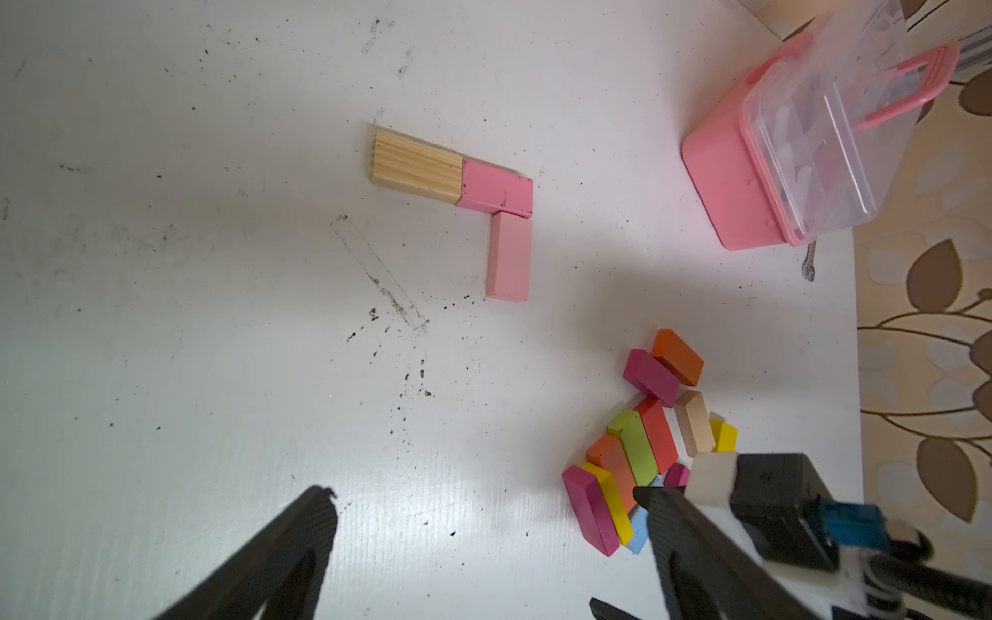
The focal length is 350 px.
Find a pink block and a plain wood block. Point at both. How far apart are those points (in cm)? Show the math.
Pink block: at (497, 190), depth ≈ 25.8 cm
Plain wood block: at (418, 169), depth ≈ 23.1 cm
Offset across the image ≈ 5.3 cm
Depth offset = 25.8 − 23.1 = 2.7 cm
Distance = √(offset across the image² + depth offset²) = √(5.3² + 2.7²) = 5.9 cm
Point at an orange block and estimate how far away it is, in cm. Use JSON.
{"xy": [669, 352], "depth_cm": 33.7}
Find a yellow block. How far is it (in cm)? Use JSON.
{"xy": [615, 502], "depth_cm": 27.6}
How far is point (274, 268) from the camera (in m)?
0.202
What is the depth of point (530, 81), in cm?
29.6
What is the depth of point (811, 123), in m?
0.302
